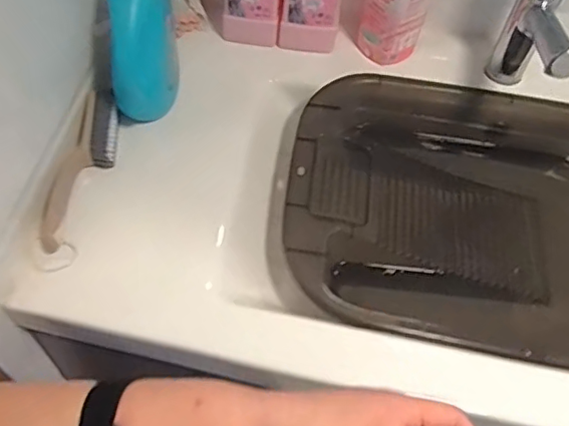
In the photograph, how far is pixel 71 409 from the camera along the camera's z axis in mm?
332

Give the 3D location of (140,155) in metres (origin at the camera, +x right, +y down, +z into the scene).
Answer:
(-0.177, -0.070, 0.672)

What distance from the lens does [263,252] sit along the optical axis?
0.67 metres

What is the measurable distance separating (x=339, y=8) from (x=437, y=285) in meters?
0.38

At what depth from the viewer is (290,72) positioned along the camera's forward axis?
0.77 meters

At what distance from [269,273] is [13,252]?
0.928 ft

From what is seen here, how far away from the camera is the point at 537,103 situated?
29.28 inches

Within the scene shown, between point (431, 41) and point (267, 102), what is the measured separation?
240mm

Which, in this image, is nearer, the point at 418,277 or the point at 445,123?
the point at 418,277

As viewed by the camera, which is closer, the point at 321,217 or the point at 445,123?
the point at 321,217

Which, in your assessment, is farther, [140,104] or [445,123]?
[445,123]

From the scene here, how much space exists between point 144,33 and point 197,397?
39.8 centimetres

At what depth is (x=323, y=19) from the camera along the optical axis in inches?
28.58

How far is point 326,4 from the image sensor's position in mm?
704

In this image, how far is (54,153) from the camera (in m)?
0.60

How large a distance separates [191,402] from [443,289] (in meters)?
0.42

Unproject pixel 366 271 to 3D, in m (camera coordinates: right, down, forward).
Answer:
(0.090, 0.063, 0.663)

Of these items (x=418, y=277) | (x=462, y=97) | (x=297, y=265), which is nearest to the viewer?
(x=297, y=265)

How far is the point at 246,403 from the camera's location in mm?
336

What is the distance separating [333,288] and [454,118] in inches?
11.01

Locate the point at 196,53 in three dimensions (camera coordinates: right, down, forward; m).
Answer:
(-0.127, -0.229, 0.777)

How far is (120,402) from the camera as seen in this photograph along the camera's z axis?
33.9cm

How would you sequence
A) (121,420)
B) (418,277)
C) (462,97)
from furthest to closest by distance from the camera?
(462,97) → (418,277) → (121,420)
